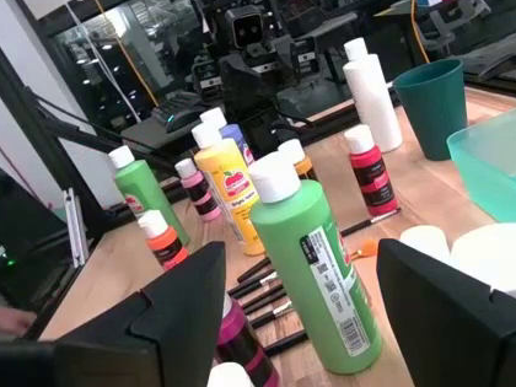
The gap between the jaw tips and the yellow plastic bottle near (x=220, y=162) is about 13.0 inches.
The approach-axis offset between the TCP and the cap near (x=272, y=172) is 4.8 inches.
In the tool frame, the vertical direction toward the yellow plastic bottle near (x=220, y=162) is down.
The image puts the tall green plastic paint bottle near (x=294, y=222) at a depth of 9.0 inches.
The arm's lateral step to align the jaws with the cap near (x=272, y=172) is 0.4 inches to the left.
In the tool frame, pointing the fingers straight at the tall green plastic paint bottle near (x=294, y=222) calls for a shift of 0.1 inches to the right and 1.8 inches down.
